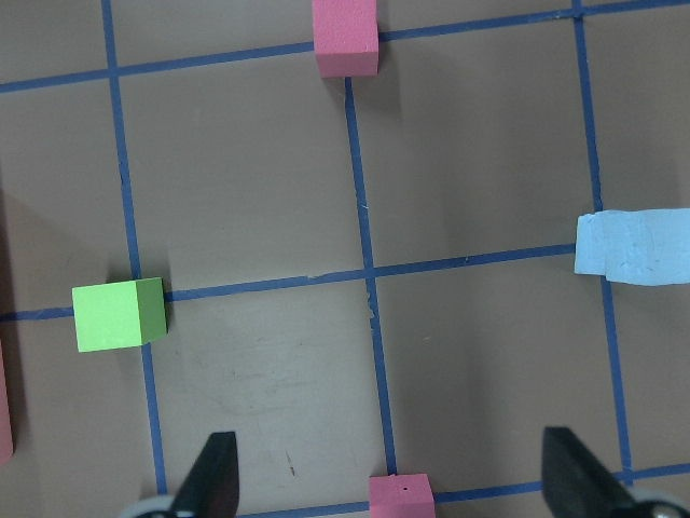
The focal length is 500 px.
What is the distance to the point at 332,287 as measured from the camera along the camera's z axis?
1.701 feet

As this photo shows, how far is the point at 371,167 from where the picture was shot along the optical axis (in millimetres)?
518

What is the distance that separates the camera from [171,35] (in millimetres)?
521

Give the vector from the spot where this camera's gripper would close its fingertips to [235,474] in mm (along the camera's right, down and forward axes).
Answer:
(-45, 4, -17)

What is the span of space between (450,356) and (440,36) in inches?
13.01

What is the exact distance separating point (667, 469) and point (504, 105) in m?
0.411

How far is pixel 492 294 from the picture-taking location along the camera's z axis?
515 millimetres

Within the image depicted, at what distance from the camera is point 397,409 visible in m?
0.517

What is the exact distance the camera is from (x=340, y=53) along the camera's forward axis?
462 millimetres

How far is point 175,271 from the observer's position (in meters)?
0.522

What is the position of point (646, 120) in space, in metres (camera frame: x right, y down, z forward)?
(0.306, -0.144, 0.511)

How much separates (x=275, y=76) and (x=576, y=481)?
48.5 cm

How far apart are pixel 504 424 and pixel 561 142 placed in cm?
29.5

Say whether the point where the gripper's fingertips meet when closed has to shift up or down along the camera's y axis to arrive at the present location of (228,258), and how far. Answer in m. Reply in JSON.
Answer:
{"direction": "up", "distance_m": 0.060}

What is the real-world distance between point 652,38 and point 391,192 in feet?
1.018

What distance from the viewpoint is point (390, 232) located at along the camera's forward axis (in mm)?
517

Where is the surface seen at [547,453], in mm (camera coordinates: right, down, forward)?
(56, 55, 142)

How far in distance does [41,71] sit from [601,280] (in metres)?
0.622

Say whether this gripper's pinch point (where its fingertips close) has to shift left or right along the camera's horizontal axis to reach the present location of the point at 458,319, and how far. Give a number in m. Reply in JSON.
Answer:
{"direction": "right", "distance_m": 0.102}

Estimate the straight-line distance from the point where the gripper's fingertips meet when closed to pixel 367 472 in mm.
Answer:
393

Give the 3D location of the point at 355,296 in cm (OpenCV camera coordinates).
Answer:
(0.8, 3.6, 51.8)

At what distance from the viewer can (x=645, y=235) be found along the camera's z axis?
0.444 m
